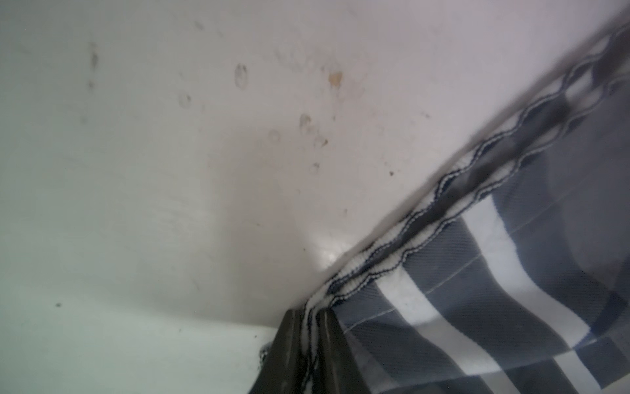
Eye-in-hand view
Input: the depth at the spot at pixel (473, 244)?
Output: Roughly 3.4 in.
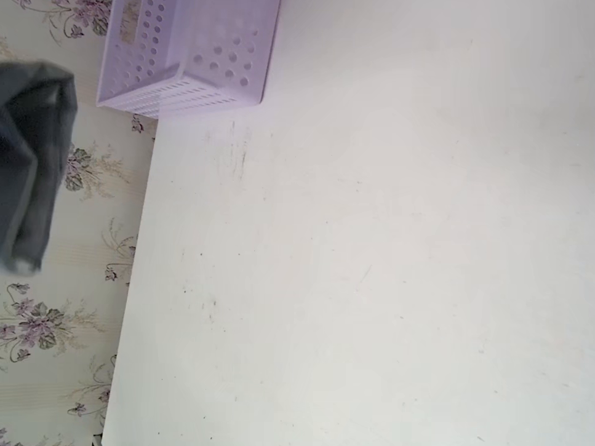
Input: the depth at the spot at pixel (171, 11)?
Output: Roughly 25.6 in.
